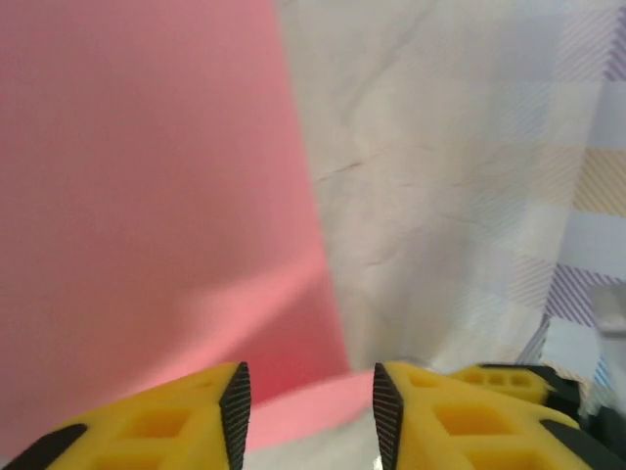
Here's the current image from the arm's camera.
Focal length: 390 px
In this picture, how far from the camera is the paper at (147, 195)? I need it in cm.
It's 8.7 centimeters away.
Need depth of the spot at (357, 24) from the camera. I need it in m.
The depth is 0.123 meters.
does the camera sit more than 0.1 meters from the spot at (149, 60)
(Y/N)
N
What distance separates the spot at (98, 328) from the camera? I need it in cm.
It's 8.6 centimeters away.
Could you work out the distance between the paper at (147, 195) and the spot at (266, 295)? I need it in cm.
Best guess: 5.2 centimeters.
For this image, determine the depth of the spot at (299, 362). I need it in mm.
It's 146 millimeters away.
